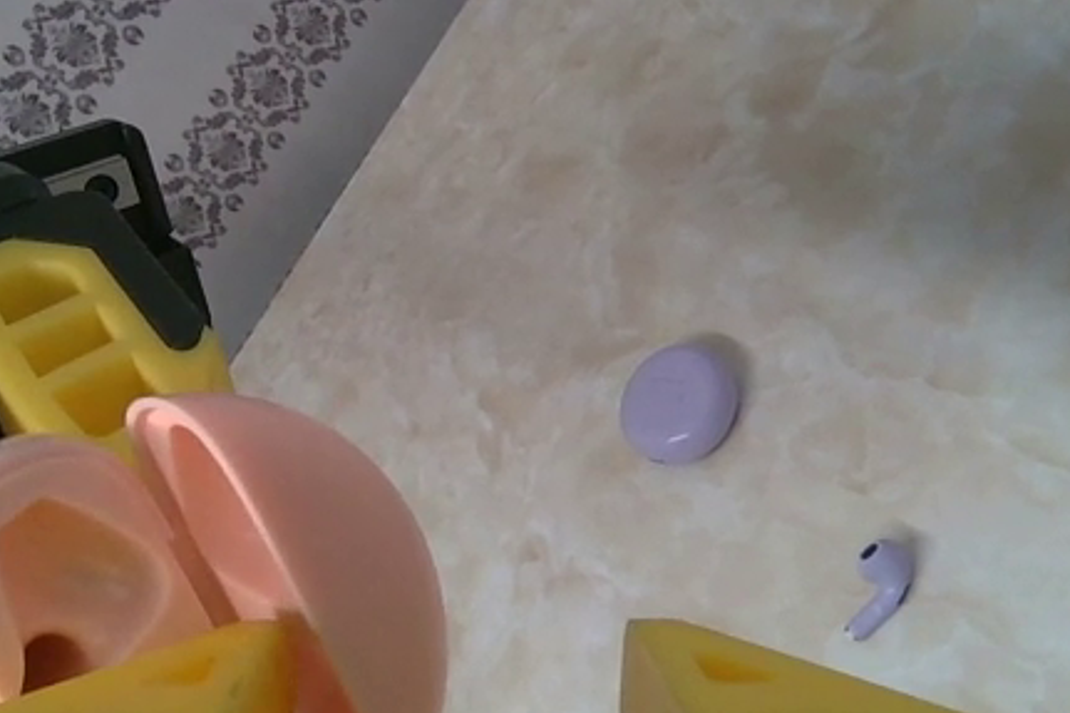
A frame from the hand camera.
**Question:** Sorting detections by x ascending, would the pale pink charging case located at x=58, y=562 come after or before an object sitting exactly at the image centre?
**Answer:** before

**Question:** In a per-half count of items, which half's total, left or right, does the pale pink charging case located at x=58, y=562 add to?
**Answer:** left

